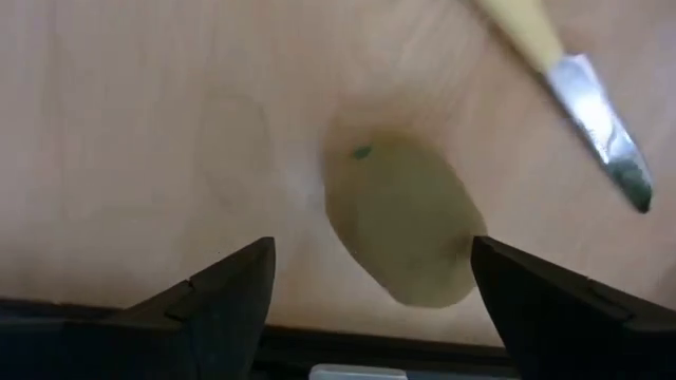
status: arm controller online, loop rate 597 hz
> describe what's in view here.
a brownish-green oval object with a small dark green spot lies on a light wood-look surface. a knife with a pale yellow handle is off to the upper right, and two black gripper fingers reach in from the bottom. the picture is a bit blurry.
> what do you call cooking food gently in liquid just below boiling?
simmering
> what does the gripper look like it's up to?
it seems to be lining up to grab the oval thing between its fingers, though it might have just let it go.
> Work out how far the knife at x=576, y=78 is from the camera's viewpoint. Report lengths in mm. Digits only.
135
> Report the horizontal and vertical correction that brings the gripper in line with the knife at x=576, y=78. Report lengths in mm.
84 to the right, 51 up
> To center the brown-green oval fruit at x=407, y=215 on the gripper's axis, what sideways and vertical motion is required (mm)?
12 to the right, 9 up
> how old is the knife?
i can't tell how old it is from a photo.
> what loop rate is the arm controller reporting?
597 hz
